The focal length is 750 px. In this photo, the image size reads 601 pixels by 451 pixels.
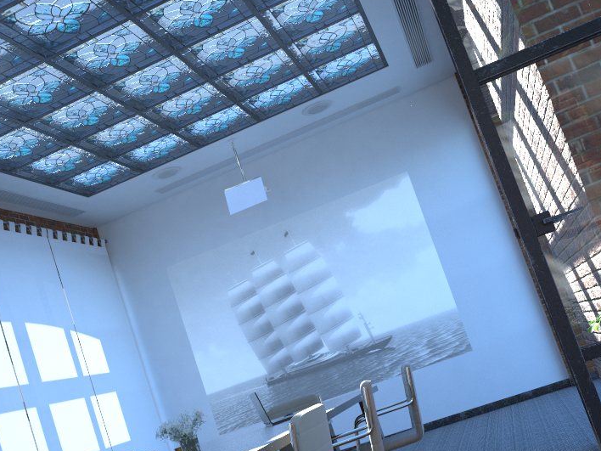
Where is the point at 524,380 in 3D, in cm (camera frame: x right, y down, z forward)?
(266, 184, 882)

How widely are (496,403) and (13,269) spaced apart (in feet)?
18.8

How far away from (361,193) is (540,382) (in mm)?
3172

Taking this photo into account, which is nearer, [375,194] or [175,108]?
[175,108]

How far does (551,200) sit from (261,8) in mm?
4644

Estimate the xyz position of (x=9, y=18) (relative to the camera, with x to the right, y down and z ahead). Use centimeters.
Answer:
(-198, -140, 528)

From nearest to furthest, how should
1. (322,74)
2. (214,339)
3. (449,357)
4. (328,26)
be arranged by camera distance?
(328,26), (322,74), (449,357), (214,339)

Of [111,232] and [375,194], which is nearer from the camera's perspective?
[375,194]

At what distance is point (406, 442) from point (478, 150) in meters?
4.71

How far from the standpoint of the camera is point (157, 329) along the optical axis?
398 inches

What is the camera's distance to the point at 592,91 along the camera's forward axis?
211 centimetres

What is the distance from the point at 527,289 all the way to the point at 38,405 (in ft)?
18.6

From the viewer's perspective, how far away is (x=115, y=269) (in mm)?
10366

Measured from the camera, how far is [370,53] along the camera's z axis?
7.97 m

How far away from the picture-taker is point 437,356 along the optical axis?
9.11m

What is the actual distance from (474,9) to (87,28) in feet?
13.6

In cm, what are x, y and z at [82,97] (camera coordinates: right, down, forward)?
(-190, -111, 671)

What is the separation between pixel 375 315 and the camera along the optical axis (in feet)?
30.7

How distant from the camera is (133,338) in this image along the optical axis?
33.1 ft

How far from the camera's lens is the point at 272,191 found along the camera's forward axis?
9906mm

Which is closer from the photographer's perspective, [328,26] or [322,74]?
[328,26]

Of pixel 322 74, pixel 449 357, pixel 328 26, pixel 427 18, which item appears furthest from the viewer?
pixel 449 357

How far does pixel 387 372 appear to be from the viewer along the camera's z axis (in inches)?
364
